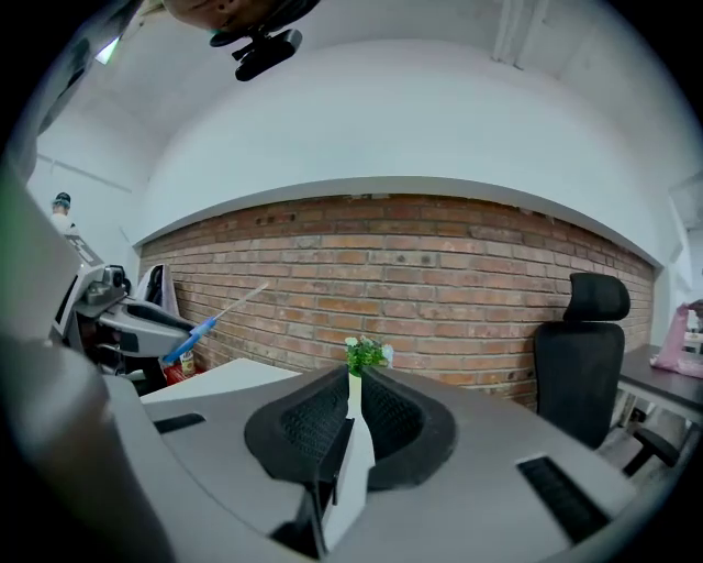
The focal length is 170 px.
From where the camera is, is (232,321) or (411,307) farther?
(232,321)

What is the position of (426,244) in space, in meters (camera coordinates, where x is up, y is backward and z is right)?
(0.136, -0.568, 0.271)

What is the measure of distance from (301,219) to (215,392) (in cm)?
71.5

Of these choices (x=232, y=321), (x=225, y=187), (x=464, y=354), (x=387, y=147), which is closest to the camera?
(x=387, y=147)

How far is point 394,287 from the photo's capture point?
0.579 metres

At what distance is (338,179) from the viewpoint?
0.502 meters

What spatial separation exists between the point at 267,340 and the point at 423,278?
2.278 ft

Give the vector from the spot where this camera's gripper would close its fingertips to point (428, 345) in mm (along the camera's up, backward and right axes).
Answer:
(-174, -433, 279)

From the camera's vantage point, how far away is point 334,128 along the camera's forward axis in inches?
20.01

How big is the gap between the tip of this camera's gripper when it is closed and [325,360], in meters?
0.569

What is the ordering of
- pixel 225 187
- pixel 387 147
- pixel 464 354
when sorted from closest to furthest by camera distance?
pixel 387 147
pixel 464 354
pixel 225 187

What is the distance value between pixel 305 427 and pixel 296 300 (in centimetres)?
62.4

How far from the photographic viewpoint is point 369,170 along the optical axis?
475mm

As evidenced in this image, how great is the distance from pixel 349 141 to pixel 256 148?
457mm

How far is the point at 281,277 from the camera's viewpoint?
0.677 meters

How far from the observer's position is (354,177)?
48.7 centimetres

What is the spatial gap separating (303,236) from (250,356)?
2.033ft

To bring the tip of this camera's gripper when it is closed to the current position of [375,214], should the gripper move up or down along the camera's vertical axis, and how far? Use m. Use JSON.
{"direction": "up", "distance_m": 0.312}

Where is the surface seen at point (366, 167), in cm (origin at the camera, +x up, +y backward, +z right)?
(37.1, -47.7, 4.6)

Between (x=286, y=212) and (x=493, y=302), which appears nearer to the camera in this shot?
(x=493, y=302)

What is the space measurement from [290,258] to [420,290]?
52.9cm

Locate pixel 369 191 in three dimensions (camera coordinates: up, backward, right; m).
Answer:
(0.332, -0.567, 0.064)

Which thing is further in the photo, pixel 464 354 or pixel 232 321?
pixel 232 321

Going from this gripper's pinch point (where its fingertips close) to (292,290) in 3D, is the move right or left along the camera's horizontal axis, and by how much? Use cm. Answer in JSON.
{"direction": "left", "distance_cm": 23.7}

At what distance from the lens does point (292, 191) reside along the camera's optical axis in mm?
583

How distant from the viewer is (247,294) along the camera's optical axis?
28.13 inches

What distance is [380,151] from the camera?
46.9cm
